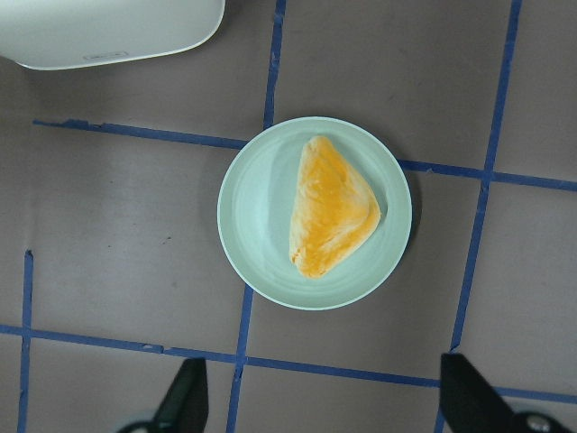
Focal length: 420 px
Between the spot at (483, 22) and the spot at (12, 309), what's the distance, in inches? 23.6 in
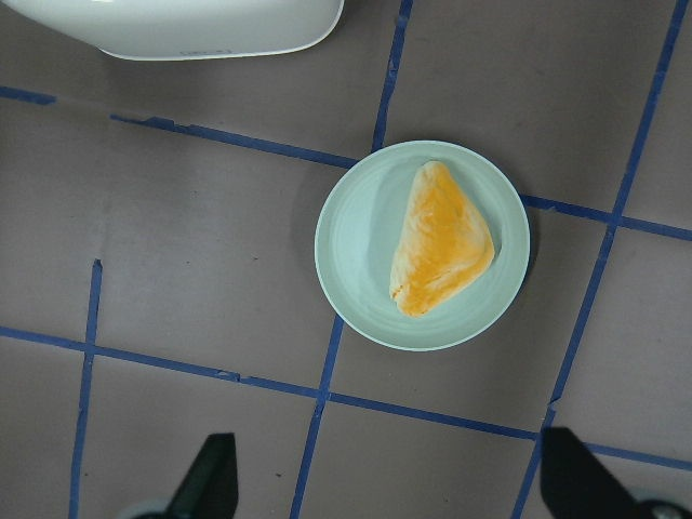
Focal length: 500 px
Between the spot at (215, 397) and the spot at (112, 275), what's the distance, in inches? 6.4 in
